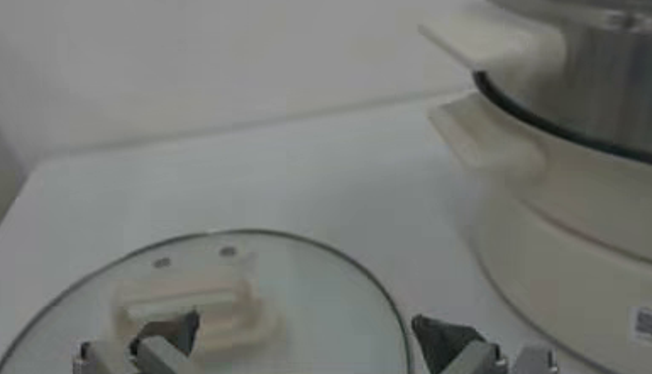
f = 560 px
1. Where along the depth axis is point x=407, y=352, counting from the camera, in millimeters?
362 millimeters
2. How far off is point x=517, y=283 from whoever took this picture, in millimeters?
369 millimeters
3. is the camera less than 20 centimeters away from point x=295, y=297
No
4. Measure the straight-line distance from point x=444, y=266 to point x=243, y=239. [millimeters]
168 millimeters
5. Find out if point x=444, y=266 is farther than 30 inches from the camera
No
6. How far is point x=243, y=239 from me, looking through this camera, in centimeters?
47.7 centimeters
